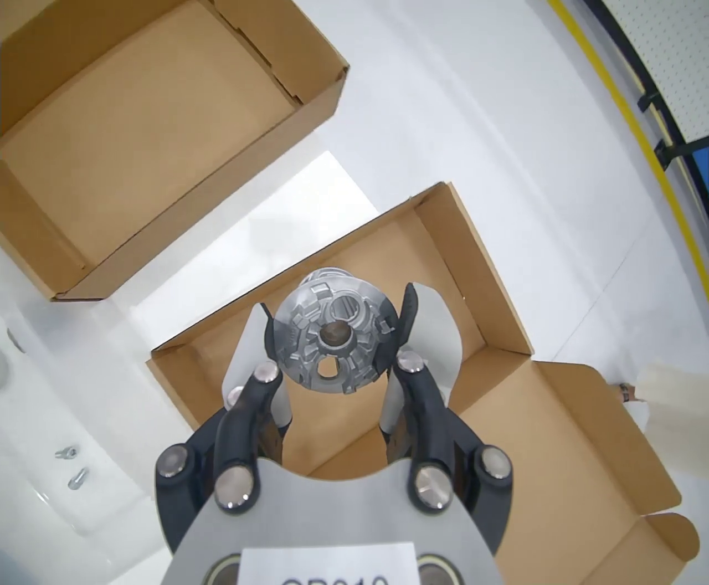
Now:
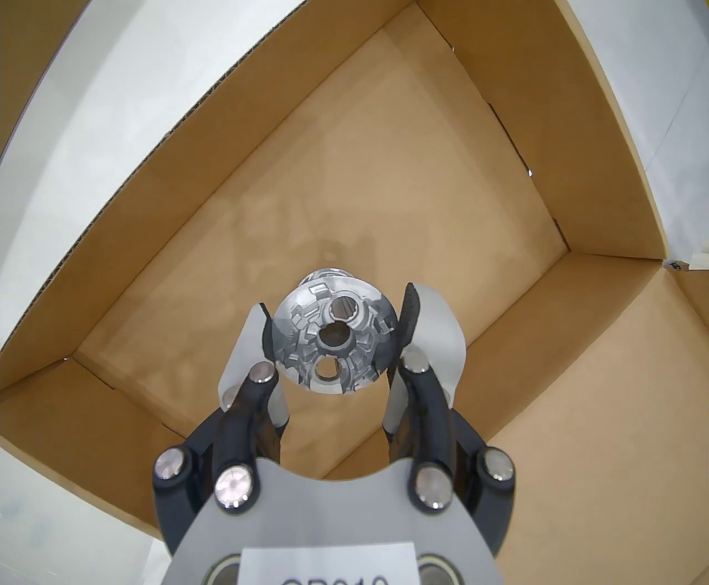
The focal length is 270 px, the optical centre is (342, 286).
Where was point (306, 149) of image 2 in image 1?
[347, 263]
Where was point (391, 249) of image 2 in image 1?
hidden
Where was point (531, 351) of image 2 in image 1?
[455, 399]
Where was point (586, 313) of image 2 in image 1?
[488, 380]
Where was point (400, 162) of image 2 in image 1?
[393, 278]
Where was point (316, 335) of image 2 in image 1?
moved
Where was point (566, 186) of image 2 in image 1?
[480, 306]
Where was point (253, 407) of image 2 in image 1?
on the gripper
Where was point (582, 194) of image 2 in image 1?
[488, 312]
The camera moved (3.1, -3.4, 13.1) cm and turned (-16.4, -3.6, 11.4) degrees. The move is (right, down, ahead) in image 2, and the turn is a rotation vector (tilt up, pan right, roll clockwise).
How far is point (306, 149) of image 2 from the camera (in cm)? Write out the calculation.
Same point in image 1: (347, 263)
Lens distortion: small
With the camera's turn undone = (347, 263) rotated by (16.4, 3.6, -11.4) degrees = (352, 179)
Shift in x = 352 − 306 = 46 px
Pixels from centre = 352 − 342 = 10 px
Depth = (focal length × move right − pixels from centre × move ahead) / shift = (270 × 3.1 − 10 × 13.1) / 46 = (837 − 131) / 46 = 706 / 46 = 15.3 cm
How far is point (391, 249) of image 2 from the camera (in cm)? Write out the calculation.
Same point in image 1: hidden, so can't triangulate
Depth ≈ 18.4 cm
